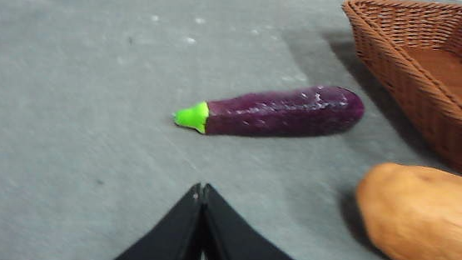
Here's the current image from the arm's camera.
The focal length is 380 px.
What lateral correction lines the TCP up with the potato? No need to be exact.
5 inches to the right
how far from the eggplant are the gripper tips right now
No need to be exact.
Approximately 8 inches
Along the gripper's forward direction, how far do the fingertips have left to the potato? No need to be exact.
Approximately 3 inches
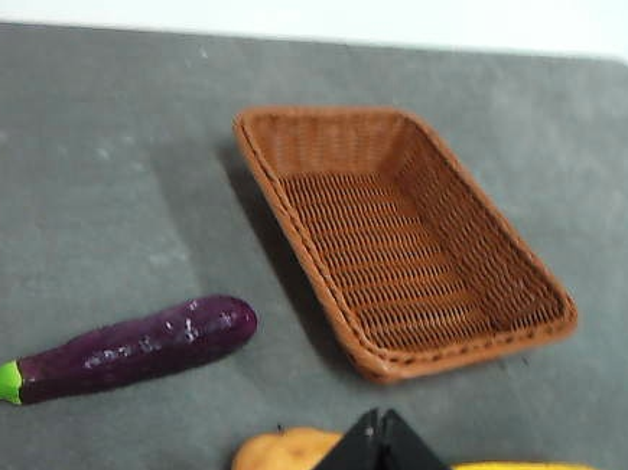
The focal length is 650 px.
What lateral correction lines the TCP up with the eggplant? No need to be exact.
6 inches to the left
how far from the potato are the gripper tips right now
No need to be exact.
Approximately 9 inches
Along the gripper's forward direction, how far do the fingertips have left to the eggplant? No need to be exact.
Approximately 10 inches
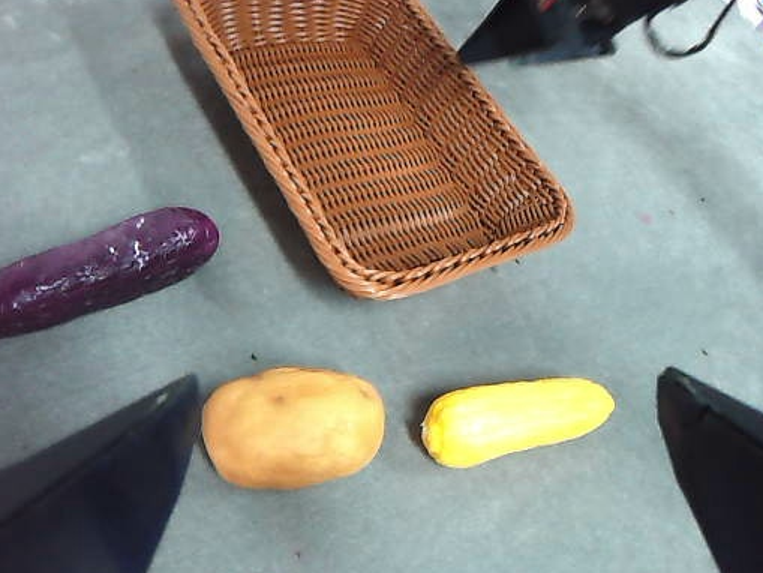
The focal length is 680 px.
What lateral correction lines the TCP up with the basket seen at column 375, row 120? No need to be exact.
2 inches to the left
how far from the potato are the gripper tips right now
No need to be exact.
Approximately 8 inches
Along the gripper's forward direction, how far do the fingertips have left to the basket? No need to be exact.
Approximately 17 inches
